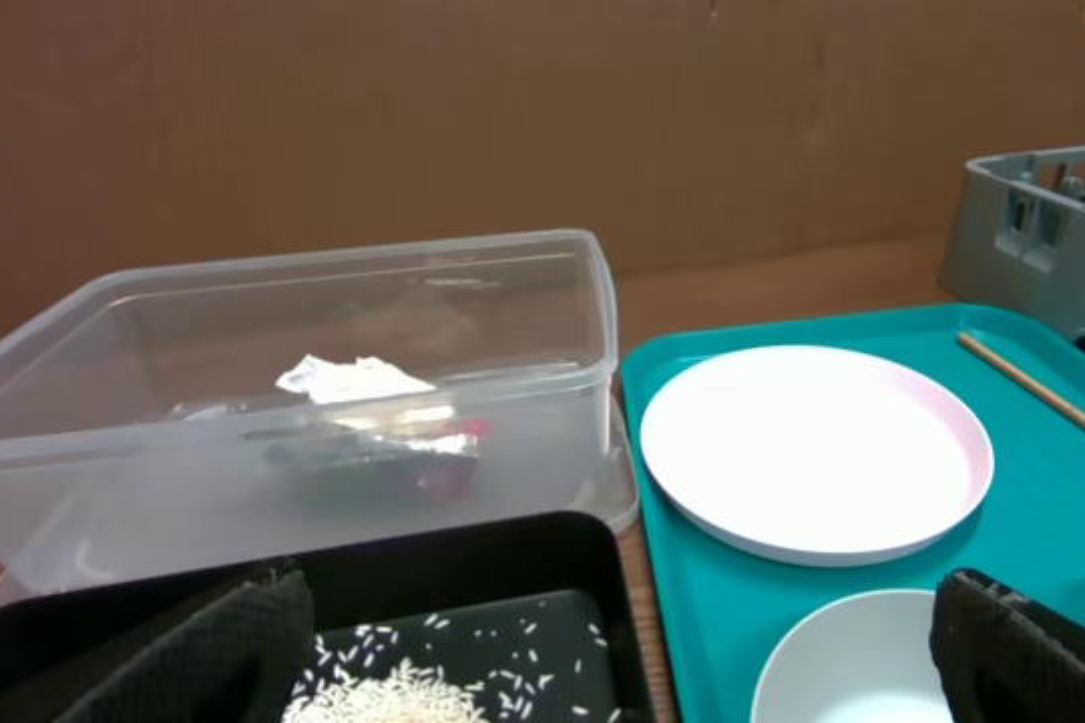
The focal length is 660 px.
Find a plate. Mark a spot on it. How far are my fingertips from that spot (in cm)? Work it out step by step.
Where the fingertips would meet: at (619, 594), depth ≈ 9.5 cm
Plate: at (816, 452), depth ≈ 37.1 cm
Forward = object depth − fingertip depth = 37.1 − 9.5 = 27.6 cm
Right of the fingertips ≈ 11.0 cm
Down from the fingertips ≈ 1.7 cm
Straight-line distance = √(forward² + right² + down²) = √(27.6² + 11.0² + 1.7²) = 29.8 cm
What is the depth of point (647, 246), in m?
0.623
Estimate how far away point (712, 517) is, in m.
0.312
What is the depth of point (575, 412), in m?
0.286
